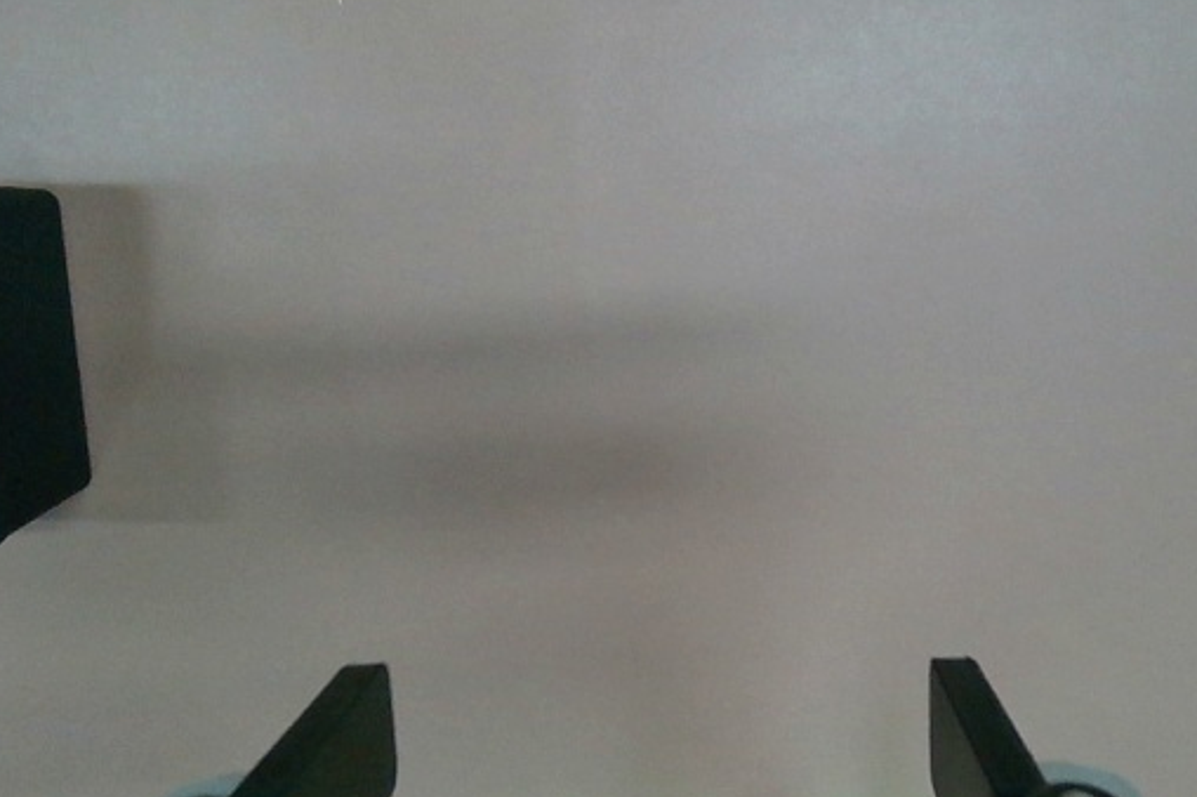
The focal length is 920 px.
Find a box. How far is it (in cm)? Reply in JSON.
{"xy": [22, 361], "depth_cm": 60.1}
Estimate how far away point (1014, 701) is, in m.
0.691
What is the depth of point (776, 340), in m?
0.645
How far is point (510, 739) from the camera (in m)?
0.716
